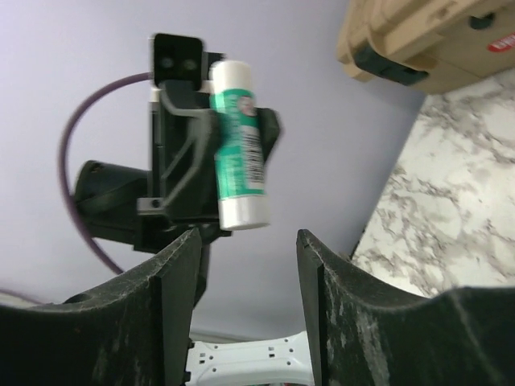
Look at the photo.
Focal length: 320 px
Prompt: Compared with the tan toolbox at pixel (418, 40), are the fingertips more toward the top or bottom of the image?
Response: bottom

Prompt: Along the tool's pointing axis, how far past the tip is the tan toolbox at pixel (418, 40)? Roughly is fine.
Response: around 31 cm

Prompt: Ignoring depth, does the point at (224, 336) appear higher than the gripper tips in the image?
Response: no

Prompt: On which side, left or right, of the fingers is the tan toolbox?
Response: right

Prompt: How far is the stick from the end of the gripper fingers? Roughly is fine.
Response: around 4 cm

